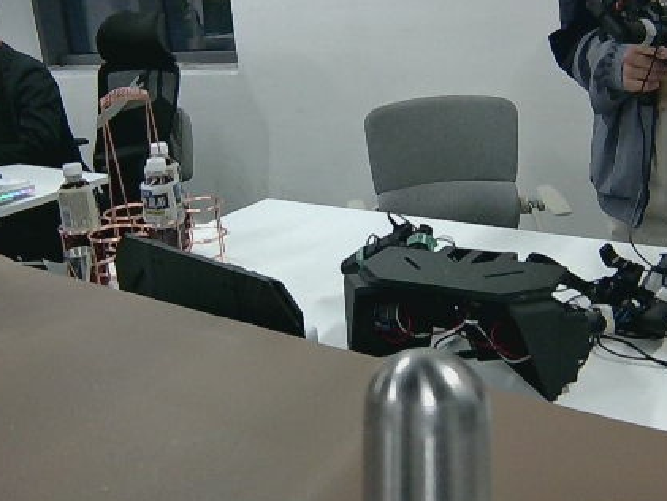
Q: Work out how far the spot at pixel column 260, row 336 is from the spot at pixel column 466, row 129.
(1) 136.9 centimetres
(2) 263.2 centimetres
A: 1
Q: distance from camera to the spot at pixel column 228, row 420?
(1) 67.1 centimetres
(2) 46.4 centimetres
A: 1
Q: Give me the direct distance from the spot at pixel column 228, row 420 to the spot at pixel column 40, row 303.
(1) 29.1 centimetres
(2) 42.3 centimetres
A: 2
